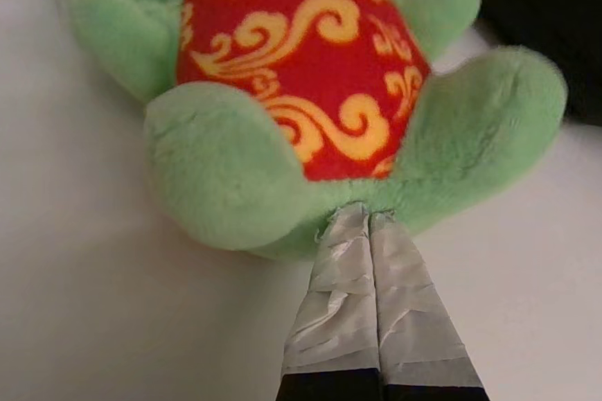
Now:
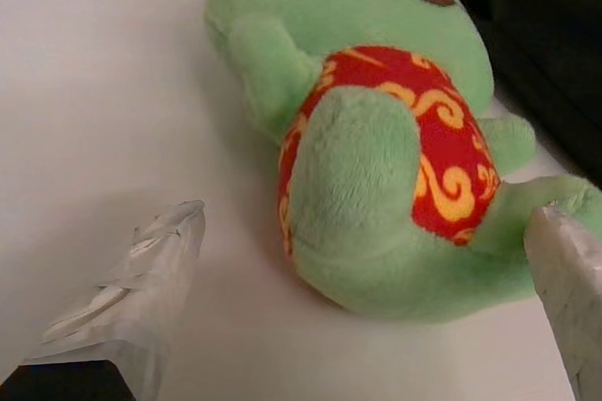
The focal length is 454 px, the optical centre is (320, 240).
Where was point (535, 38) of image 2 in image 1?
out of view
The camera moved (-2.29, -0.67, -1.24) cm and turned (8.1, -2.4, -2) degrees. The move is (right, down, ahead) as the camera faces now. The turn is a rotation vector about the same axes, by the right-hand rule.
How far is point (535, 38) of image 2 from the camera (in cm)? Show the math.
Same point in image 1: out of view, so can't triangulate
Estimated depth ≈ 31.9 cm
